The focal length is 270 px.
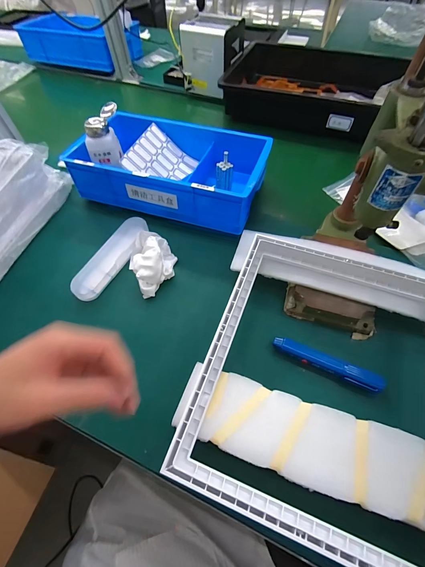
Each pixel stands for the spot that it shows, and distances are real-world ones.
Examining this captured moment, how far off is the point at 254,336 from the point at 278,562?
34.3cm

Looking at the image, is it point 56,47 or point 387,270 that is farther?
point 56,47

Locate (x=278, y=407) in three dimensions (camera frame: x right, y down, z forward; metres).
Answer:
(0.078, 0.146, 0.321)

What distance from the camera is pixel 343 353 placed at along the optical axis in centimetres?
39.2

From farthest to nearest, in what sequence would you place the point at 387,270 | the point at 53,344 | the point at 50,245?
the point at 50,245
the point at 387,270
the point at 53,344

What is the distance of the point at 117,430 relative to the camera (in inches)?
13.80

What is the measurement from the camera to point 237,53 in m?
0.702

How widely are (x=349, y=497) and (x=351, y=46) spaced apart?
1.272m

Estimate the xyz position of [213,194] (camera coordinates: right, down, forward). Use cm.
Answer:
(0.1, -14.3, 43.9)

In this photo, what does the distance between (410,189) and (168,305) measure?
0.337m

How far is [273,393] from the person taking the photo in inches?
12.99

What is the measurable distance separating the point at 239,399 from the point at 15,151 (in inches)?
21.34

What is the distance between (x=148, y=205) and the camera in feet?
1.682

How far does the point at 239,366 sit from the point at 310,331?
0.122m

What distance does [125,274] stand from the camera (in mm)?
472

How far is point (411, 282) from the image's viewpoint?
0.370m

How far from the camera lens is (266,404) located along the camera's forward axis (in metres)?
0.324

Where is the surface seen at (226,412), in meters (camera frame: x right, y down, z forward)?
(0.016, 0.152, 0.320)

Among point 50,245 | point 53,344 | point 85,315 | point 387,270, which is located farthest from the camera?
point 50,245

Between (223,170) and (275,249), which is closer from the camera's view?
(275,249)

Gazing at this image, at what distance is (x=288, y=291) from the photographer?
1.406 feet

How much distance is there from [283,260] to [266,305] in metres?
0.075
